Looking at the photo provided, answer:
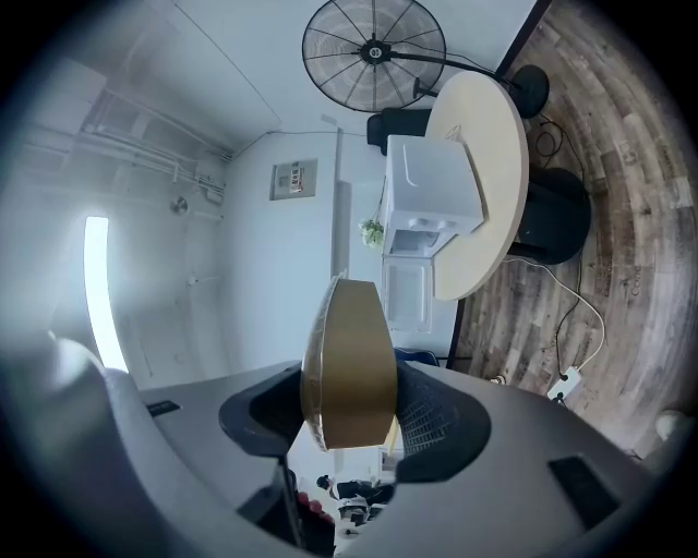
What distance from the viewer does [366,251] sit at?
1699mm

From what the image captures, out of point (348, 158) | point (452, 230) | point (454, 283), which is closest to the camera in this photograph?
point (452, 230)

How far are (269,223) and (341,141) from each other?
48.16 inches

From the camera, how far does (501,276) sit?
3.516 ft

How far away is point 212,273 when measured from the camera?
1.737 meters

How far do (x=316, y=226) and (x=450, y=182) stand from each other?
1.413m

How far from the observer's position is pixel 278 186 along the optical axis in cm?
162.7

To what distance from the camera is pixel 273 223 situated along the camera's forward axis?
1.651 metres

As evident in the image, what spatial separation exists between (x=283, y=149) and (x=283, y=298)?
174.2 centimetres

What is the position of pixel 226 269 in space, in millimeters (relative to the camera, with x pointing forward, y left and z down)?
(1801, 1606, -153)

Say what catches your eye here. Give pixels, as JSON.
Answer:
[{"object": "container", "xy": [349, 364]}]

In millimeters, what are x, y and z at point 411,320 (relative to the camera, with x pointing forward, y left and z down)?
(733, -281, 185)

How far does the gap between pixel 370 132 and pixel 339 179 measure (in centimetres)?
58.0

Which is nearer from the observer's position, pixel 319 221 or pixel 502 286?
pixel 502 286

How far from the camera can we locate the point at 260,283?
5.758ft

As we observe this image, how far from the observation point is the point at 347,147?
4.887 ft

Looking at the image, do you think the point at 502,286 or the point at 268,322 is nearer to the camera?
the point at 502,286

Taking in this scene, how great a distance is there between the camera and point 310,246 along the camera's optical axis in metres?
1.629
